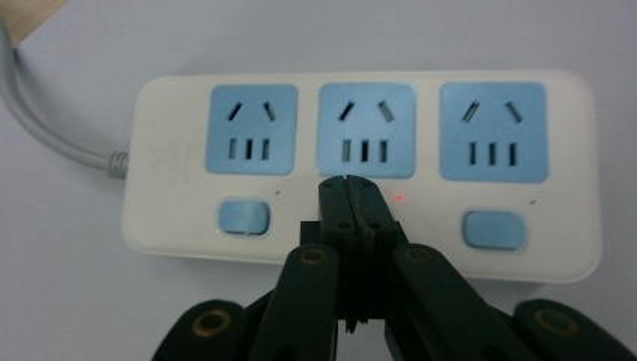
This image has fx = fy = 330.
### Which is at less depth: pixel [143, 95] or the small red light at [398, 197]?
The small red light at [398, 197].

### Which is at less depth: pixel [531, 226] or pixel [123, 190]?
Pixel [531, 226].

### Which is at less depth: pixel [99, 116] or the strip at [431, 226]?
The strip at [431, 226].

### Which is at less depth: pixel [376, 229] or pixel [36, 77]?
Pixel [376, 229].

